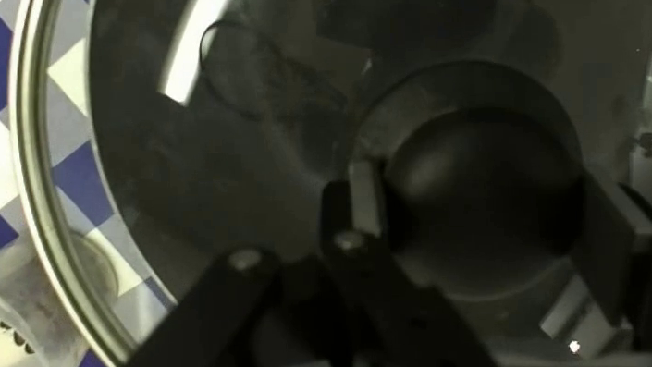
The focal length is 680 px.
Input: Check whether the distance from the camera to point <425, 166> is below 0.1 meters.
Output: no
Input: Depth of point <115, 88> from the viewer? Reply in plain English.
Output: 0.208 meters or so.
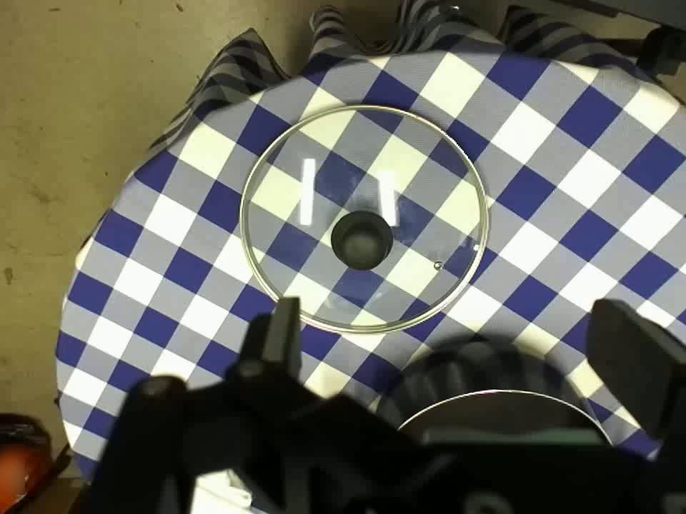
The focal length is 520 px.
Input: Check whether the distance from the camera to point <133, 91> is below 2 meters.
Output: yes
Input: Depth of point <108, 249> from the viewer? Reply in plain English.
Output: 0.573 meters or so.
